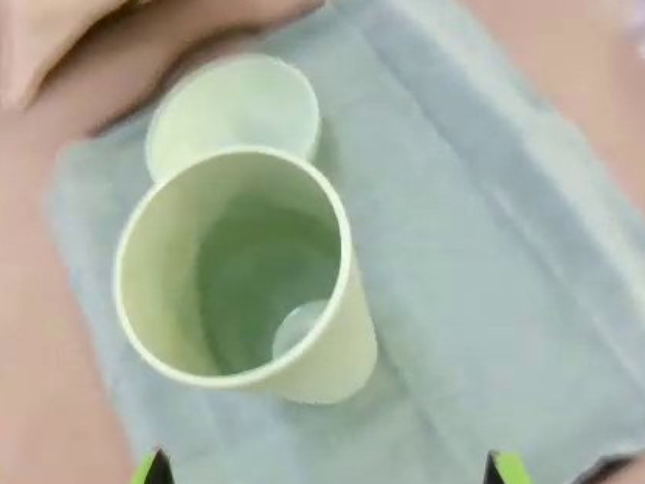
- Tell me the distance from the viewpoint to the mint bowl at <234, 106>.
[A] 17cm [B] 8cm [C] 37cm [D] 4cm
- [C]
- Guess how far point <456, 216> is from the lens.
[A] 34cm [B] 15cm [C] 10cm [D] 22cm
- [A]
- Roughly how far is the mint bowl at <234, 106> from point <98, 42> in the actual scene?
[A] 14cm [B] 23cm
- [B]
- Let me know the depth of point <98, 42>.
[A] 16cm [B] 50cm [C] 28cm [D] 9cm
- [B]
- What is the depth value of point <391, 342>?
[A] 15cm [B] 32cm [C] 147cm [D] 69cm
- [B]
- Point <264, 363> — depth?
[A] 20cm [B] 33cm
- [B]
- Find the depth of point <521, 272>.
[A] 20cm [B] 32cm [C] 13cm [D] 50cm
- [B]
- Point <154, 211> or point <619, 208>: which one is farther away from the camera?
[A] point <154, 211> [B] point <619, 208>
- [B]
